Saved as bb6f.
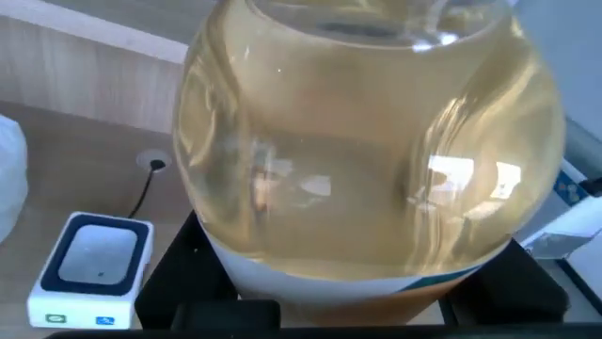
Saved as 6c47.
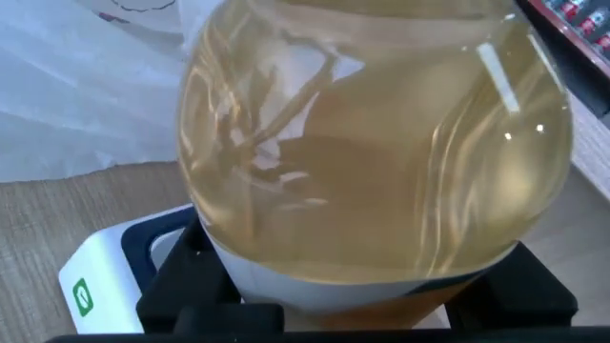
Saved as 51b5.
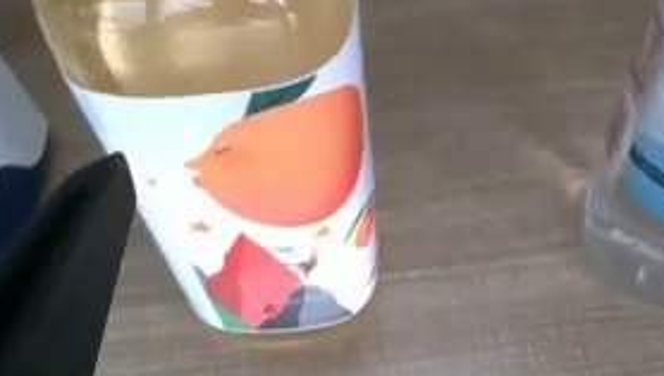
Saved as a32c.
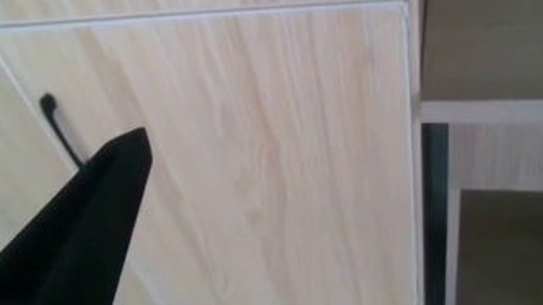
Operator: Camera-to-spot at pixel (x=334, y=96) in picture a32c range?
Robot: approximately 49.9 centimetres
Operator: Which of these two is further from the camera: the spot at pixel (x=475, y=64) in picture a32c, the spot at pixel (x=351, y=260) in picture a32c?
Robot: the spot at pixel (x=351, y=260) in picture a32c
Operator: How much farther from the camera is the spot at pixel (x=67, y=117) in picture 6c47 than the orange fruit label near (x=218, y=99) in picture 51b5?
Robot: 6.1 centimetres
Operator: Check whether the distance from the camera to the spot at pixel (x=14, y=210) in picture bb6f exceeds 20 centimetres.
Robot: yes
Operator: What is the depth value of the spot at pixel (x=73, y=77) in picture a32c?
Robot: approximately 54.0 centimetres
